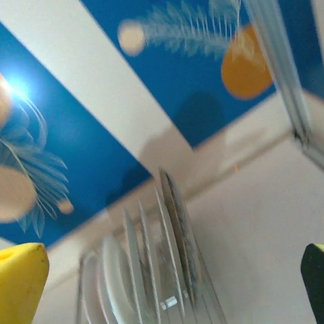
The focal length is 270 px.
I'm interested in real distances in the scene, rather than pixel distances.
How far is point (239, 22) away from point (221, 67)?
0.09m

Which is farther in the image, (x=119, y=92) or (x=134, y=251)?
(x=119, y=92)

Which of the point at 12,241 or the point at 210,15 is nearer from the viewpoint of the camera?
the point at 210,15

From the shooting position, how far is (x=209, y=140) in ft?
2.21

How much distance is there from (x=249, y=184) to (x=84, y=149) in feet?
1.37

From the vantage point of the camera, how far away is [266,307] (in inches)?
19.14

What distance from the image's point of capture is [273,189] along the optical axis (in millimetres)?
629

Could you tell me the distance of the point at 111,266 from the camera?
51.3 centimetres

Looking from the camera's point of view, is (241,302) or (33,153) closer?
(241,302)

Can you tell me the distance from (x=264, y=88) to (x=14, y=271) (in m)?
0.65

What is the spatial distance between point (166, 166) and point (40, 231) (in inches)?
15.02

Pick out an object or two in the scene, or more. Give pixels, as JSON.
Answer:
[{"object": "plates", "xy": [160, 263]}]

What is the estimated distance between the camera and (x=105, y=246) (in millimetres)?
544

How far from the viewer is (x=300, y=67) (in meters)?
0.54

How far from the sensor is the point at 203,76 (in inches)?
22.49

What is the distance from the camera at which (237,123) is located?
2.183 ft

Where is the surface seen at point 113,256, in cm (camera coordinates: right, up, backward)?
(-9.7, -18.9, -53.6)

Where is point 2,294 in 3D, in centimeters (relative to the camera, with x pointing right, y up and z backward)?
(-4.3, -3.6, -7.2)
